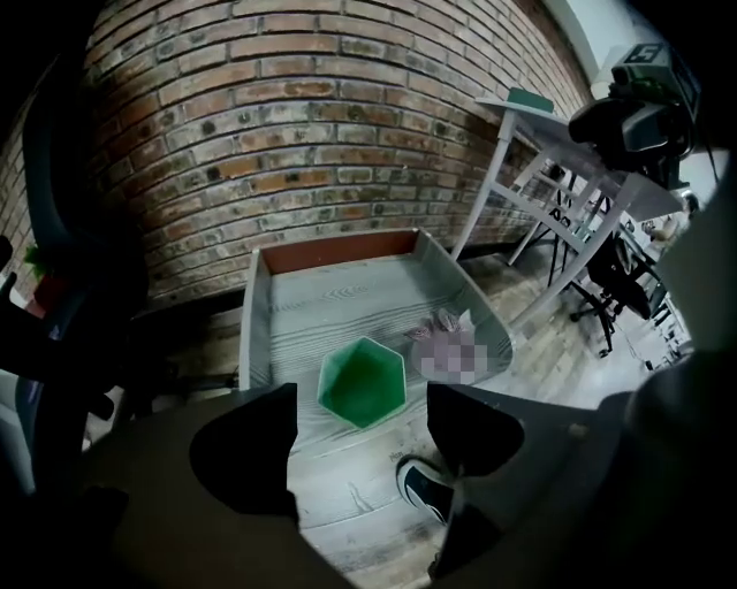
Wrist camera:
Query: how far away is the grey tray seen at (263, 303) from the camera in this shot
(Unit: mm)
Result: about 231mm
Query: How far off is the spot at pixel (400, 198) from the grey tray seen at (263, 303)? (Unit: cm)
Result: about 56.5cm
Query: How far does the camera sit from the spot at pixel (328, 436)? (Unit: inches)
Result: about 6.3in
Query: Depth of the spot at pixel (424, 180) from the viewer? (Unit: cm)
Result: about 54.4cm
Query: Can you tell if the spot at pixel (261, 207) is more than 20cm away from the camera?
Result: yes
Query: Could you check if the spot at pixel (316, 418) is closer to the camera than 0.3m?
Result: yes
